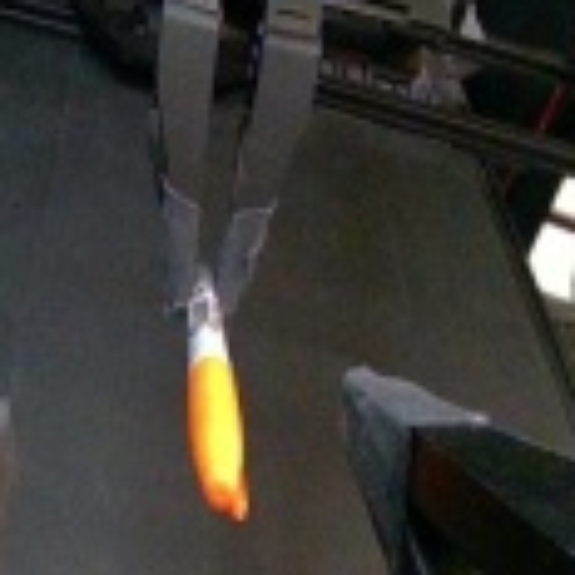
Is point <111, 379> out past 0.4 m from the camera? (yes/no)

Yes.

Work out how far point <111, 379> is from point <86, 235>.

Looks like 11.0 cm.

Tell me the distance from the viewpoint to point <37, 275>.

51.3 cm, roughly.

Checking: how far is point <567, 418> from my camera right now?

Its depth is about 59.7 cm.

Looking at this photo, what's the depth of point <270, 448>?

48.7 cm or so.

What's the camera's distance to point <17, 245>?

About 52.4 cm.

